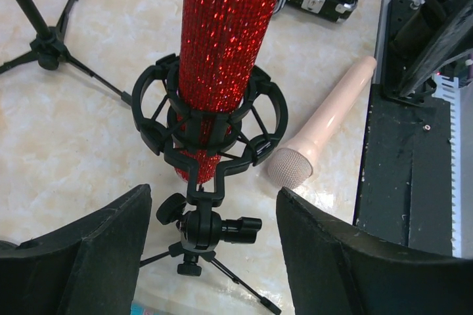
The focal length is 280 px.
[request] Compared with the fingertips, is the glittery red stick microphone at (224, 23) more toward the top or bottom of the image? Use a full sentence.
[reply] The glittery red stick microphone at (224, 23) is nearer the top of the image than the fingertips.
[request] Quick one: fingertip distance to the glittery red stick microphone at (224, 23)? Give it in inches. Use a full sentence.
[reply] The gap between the jaw tips and the glittery red stick microphone at (224, 23) is about 3.2 in.
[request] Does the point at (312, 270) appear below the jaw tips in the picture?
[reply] Yes.
